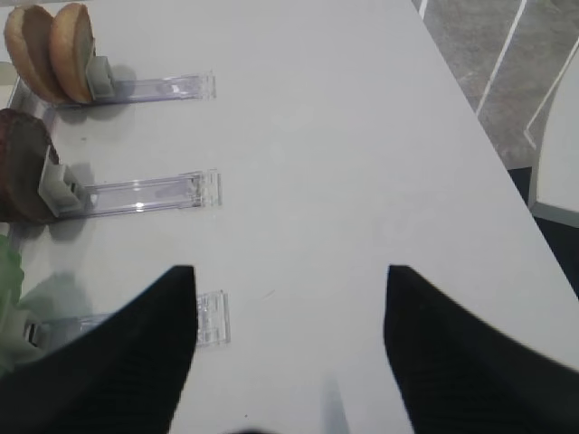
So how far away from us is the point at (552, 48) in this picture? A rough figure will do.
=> Its depth is about 174 centimeters.
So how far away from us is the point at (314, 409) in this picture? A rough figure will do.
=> Its depth is about 30 centimeters.
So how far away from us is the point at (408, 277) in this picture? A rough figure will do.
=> Its depth is about 11 centimeters.
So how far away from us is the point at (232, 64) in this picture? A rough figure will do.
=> Its depth is about 52 centimeters.
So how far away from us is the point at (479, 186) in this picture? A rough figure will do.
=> Its depth is about 41 centimeters.
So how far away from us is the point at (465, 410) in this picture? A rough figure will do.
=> Its depth is about 7 centimeters.
